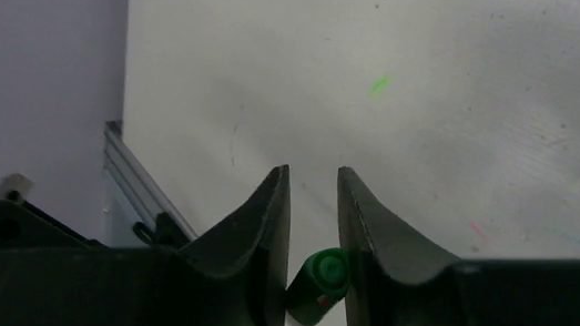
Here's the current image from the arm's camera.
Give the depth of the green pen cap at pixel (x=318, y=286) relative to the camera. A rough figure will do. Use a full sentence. The depth of the green pen cap at pixel (x=318, y=286) is 11 cm.
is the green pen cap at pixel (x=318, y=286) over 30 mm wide no
